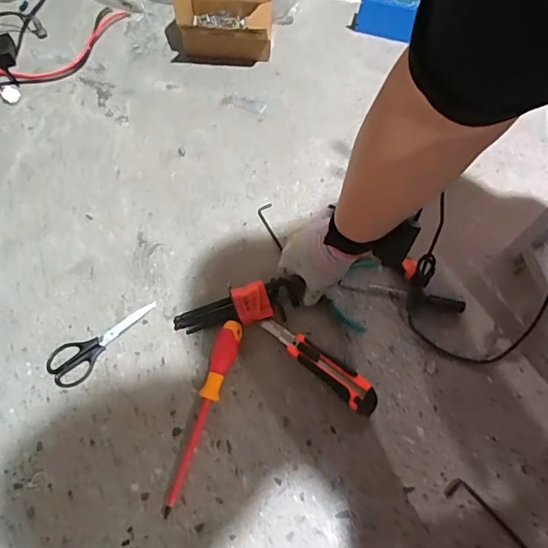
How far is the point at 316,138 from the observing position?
0.841 m

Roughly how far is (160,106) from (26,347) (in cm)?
46.7

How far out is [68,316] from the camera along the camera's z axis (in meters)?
0.686

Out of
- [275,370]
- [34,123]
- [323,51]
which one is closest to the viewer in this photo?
[275,370]

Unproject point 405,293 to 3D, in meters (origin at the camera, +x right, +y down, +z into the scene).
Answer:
(0.197, 0.030, 0.714)

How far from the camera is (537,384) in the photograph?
665mm

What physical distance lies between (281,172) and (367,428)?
43.0cm

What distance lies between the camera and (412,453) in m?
0.617

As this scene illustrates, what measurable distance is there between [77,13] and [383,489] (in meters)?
0.980

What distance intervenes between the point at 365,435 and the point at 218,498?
20.4 centimetres

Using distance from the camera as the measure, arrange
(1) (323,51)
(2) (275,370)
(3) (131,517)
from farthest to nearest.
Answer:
(1) (323,51) → (2) (275,370) → (3) (131,517)

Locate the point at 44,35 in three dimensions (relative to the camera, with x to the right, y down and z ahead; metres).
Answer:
(-0.424, -0.441, 0.886)

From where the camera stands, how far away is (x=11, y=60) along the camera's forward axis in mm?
851

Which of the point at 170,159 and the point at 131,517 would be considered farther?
the point at 170,159

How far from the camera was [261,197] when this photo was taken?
78.6 cm

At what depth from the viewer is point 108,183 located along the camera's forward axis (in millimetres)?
785

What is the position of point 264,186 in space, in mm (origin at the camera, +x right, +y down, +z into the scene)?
(-16, -145, 794)

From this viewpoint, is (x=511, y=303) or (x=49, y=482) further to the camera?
(x=511, y=303)

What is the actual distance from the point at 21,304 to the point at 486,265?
0.700m

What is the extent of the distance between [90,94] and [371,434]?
0.732 meters

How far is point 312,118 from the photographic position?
858mm

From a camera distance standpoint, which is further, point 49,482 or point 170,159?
point 170,159

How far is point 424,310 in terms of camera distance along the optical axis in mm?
699
